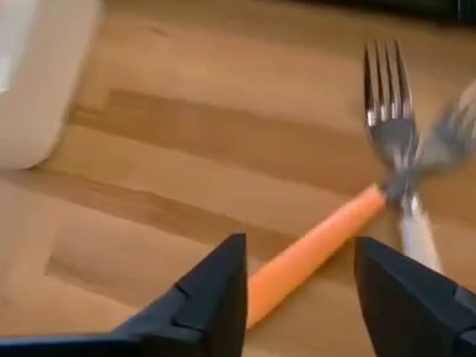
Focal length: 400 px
1. If the image is turned a quarter turn clockwise, does the white-handled fork at x=420, y=239 end up lower or higher than the orange-handled fork at x=346, y=227?
lower
2. Does the white-handled fork at x=420, y=239 fall inside the right half of the frame?
yes
3. Of the left or right border of the picture, which does the orange-handled fork at x=346, y=227 sit away from?
left
